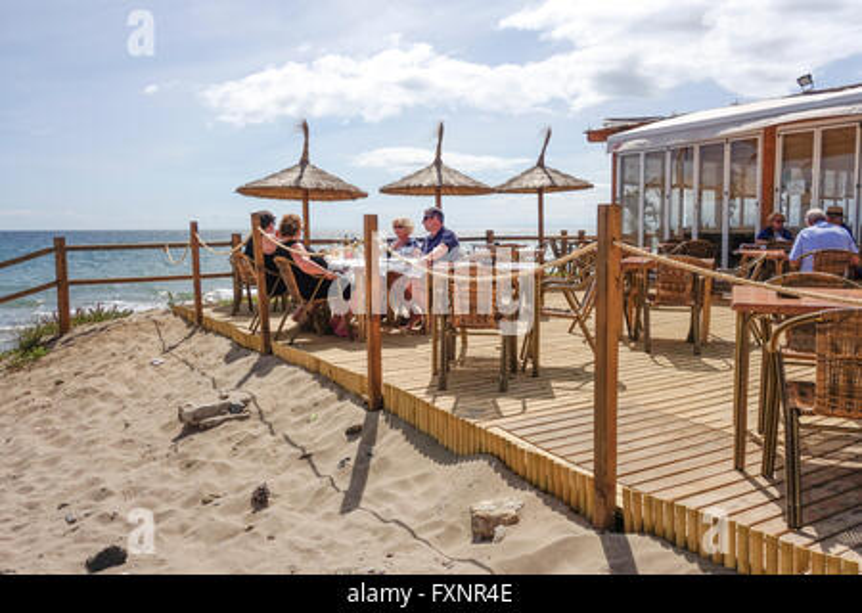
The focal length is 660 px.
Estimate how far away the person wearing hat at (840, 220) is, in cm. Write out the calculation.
Opposite edges: (837, 206), (849, 235)
True span ≈ 34.3 cm
Apparent span = √((849 − 837)² + (235 − 206)²) = 31 px
Depth = focal length × true span ÷ apparent span = 660 × 34.3 ÷ 31 = 730.3 cm
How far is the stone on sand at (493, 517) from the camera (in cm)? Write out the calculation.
Opposite edges: (469, 519), (520, 519)
True span ≈ 22.3 cm
Apparent span = 520 − 469 = 51 px
Depth = focal length × true span ÷ apparent span = 660 × 22.3 ÷ 51 = 288.6 cm
